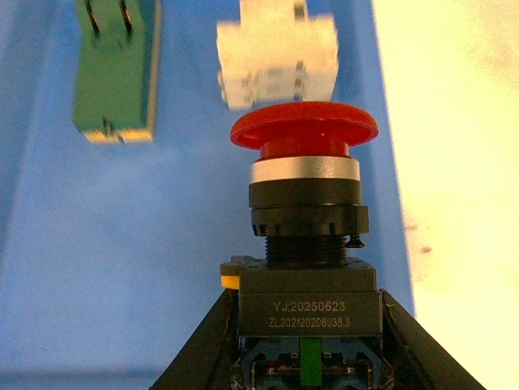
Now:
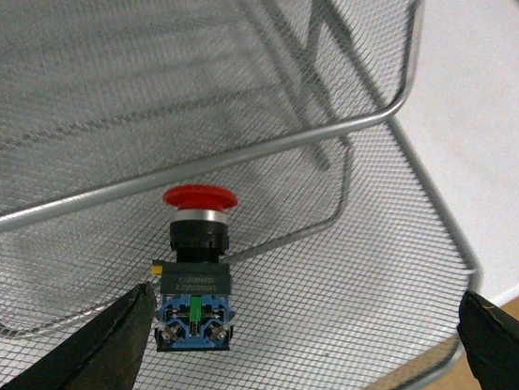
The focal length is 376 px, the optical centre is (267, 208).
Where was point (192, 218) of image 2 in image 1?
moved
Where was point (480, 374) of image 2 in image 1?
on the gripper
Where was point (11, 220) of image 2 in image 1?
out of view
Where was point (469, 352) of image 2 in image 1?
on the gripper
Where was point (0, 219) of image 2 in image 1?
out of view
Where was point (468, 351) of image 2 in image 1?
on the gripper
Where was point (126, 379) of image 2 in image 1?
on the gripper
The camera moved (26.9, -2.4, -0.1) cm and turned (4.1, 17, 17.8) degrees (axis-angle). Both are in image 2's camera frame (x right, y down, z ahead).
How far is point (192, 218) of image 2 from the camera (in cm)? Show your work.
Same point in image 1: it moved, so can't triangulate
Estimated depth ≈ 18.4 cm
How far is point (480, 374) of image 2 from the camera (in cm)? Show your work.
Same point in image 1: it moves with the camera, so can't triangulate
Estimated depth ≈ 9.1 cm
